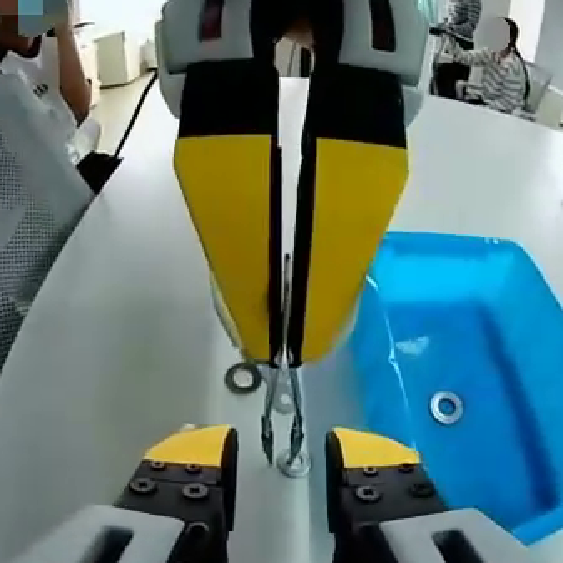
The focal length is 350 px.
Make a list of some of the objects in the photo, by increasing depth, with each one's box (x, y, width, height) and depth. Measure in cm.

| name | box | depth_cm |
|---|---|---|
| metal washer | [276, 449, 35, 30] | 14.4 |
| metal washer | [429, 391, 35, 35] | 16.5 |
| metal washer | [272, 378, 22, 38] | 17.0 |
| gray mesh chair | [523, 63, 30, 54] | 152.0 |

